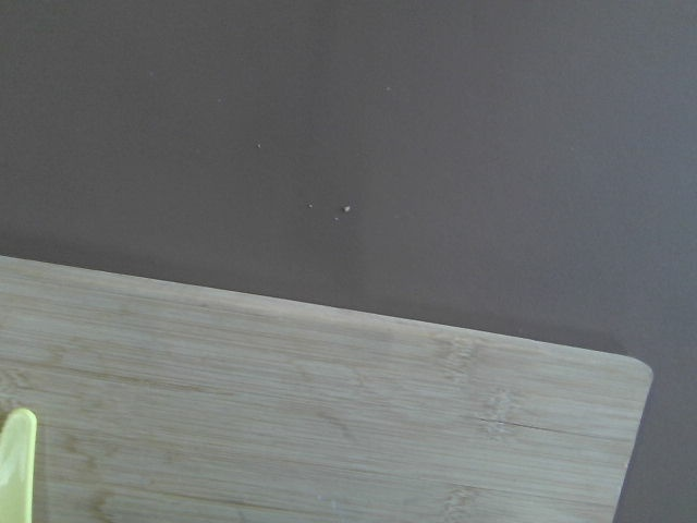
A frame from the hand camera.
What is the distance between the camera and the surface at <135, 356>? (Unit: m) Around 0.201 metres
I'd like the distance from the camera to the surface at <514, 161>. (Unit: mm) Around 214 millimetres
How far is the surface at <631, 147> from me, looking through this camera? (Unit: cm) Around 21.5 centimetres
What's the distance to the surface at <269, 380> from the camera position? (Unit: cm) Around 20.6 centimetres
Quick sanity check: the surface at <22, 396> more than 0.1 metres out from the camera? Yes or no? Yes
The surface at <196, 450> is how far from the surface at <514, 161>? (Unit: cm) Around 17.9 centimetres
